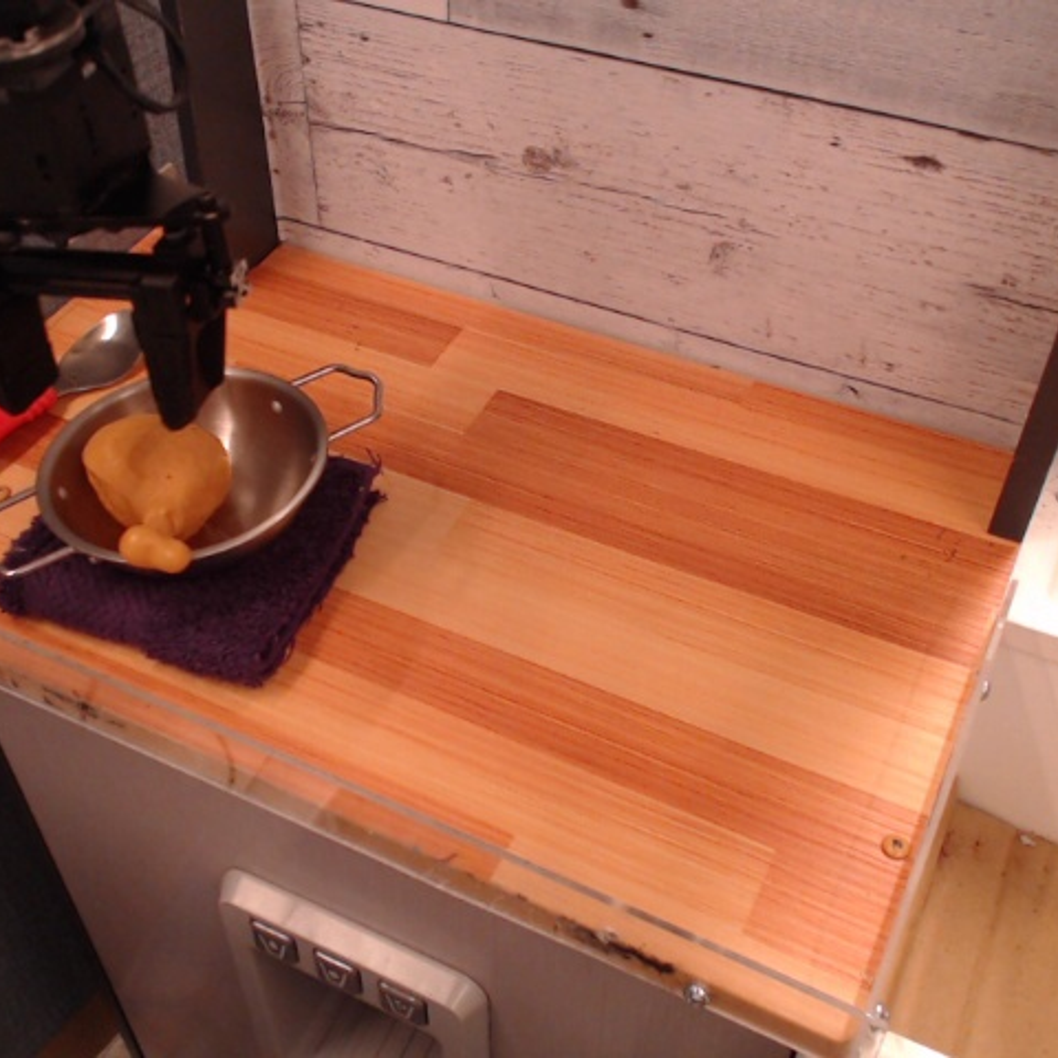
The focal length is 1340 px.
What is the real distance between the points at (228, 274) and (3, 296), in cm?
7.6
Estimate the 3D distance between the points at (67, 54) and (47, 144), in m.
0.02
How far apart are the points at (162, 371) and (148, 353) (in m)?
0.006
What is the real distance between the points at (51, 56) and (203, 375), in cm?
10.1
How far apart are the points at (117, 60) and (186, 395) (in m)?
0.09
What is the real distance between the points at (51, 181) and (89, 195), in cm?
1.2
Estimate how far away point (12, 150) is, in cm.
34.1
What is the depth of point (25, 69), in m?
0.32
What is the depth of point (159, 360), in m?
0.37
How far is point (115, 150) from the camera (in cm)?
36.3
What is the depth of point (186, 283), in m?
0.36
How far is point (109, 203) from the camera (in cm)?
35.6
